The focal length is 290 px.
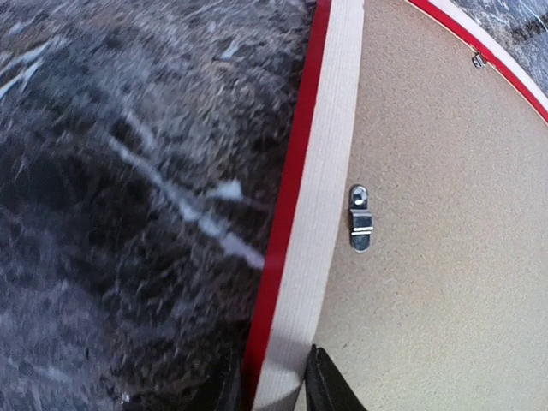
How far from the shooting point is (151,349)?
9.0 cm

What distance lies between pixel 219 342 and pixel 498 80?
22.2 centimetres

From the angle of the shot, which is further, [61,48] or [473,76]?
[473,76]

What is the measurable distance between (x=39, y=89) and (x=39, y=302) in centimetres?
7.9

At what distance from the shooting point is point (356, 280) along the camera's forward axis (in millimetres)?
105

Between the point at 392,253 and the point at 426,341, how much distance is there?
2.04 inches

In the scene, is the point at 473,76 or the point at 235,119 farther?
the point at 473,76

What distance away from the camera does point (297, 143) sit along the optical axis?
94 mm

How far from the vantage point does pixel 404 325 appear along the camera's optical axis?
0.111 metres

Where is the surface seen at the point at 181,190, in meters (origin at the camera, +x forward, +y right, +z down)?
(0.096, -0.029, -0.005)

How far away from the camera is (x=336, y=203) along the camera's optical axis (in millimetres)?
89

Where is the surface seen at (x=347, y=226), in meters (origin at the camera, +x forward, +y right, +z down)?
(0.105, 0.030, 0.007)

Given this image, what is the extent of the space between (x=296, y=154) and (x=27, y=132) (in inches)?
3.88

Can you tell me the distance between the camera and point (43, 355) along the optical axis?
78mm

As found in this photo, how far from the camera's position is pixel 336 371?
0.073 metres

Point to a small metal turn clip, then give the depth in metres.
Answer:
(360, 218), 0.105 metres

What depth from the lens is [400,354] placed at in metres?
0.110
